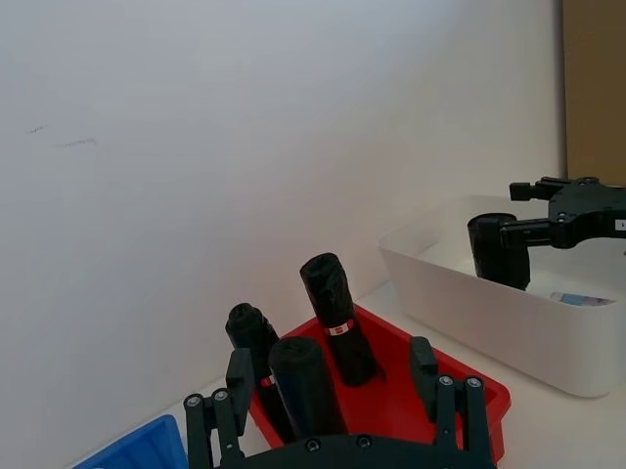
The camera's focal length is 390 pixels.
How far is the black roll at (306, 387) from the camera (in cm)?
29.2
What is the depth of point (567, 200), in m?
0.327
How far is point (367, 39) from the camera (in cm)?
56.0
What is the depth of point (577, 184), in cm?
34.7
